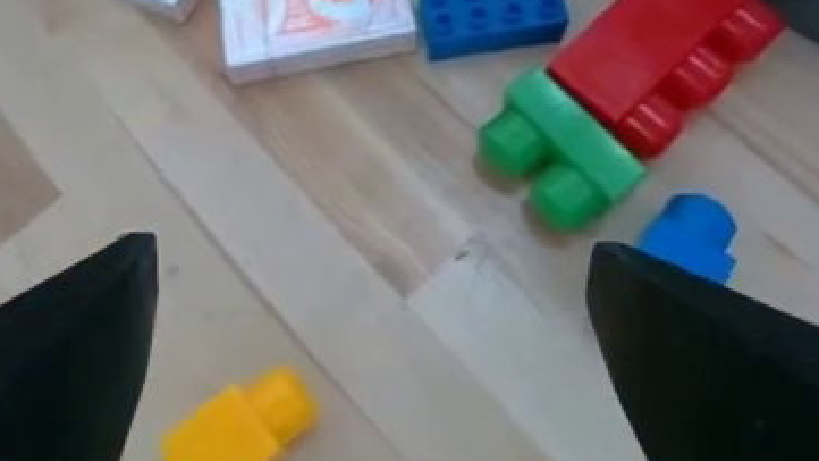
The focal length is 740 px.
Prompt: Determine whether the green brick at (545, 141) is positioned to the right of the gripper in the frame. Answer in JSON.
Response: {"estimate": true}

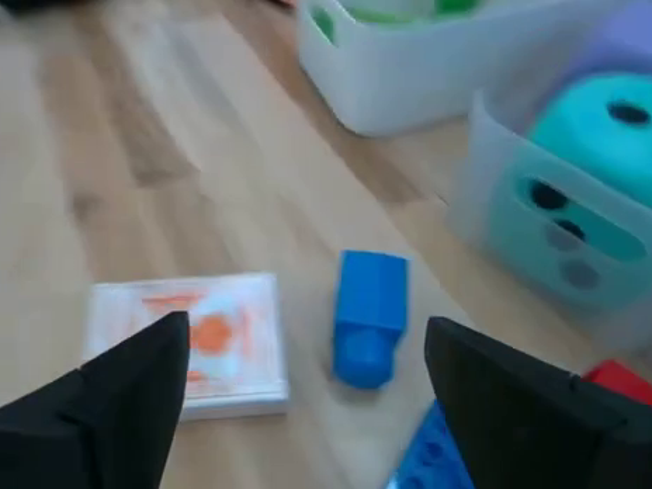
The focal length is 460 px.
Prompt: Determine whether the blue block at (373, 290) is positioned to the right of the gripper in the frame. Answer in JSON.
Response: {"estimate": true}

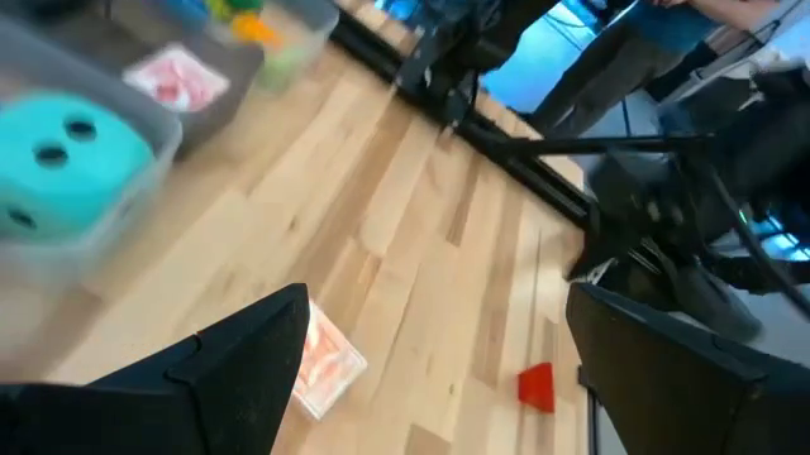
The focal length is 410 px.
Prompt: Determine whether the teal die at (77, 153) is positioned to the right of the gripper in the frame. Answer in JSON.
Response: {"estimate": false}

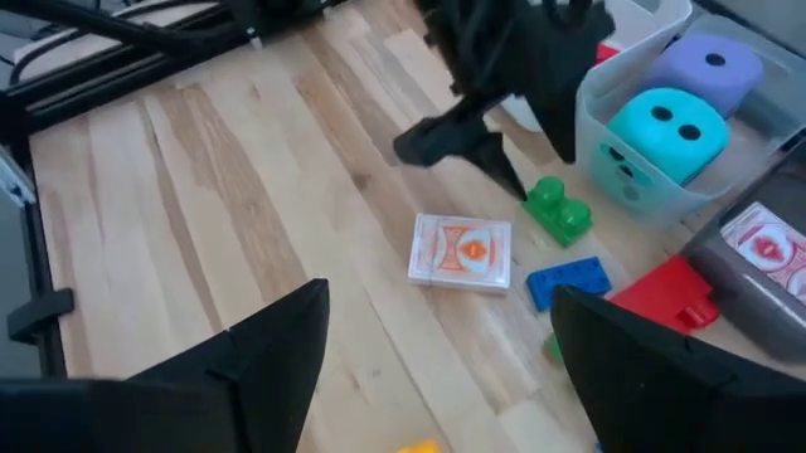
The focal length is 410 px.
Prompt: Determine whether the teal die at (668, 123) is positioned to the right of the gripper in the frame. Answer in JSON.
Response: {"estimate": true}

